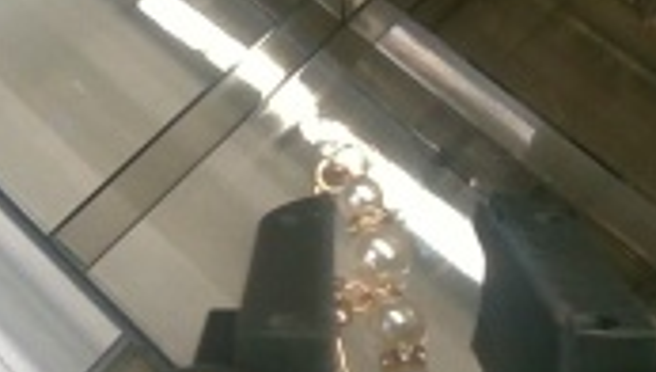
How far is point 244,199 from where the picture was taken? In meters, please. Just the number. 0.178
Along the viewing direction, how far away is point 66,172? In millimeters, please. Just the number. 180
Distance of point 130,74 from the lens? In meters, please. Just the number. 0.190
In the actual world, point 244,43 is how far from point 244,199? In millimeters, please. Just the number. 40
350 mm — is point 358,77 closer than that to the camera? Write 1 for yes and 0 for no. 1
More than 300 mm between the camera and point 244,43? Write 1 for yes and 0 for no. 0
